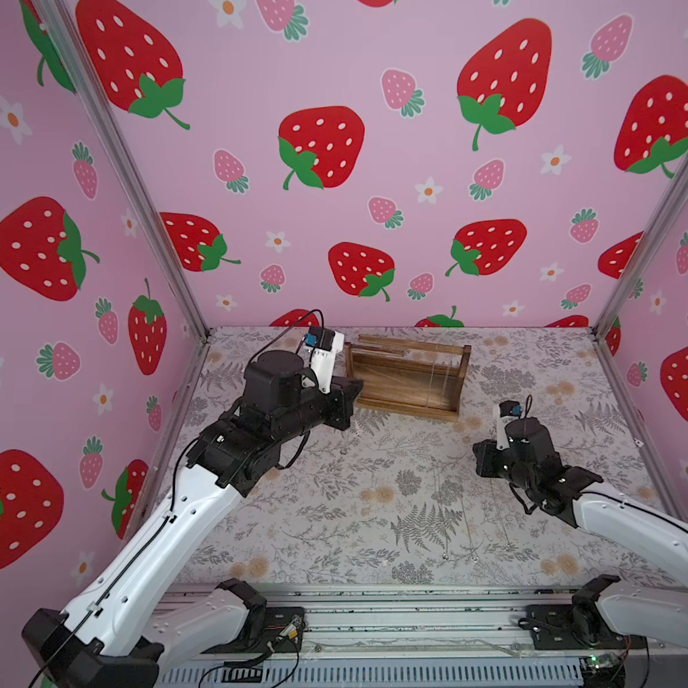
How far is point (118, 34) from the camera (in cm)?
73.0
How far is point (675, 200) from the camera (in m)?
0.94
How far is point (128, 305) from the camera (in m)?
0.93
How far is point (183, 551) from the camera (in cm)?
43.8
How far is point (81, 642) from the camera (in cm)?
37.6
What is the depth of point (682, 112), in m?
0.83
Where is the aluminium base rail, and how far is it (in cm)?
(359, 637), 75.3 cm
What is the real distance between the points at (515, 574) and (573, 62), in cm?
97.3
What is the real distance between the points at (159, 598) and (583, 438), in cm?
92.5
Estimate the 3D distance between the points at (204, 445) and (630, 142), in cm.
100.0
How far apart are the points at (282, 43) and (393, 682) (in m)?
1.13
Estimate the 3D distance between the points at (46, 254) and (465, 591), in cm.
96.2
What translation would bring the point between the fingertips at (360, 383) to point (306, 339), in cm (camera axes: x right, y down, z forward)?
-7.0, -6.5, -11.9
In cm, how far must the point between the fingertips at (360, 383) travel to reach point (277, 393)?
21.4
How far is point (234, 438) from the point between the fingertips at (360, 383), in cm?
25.8
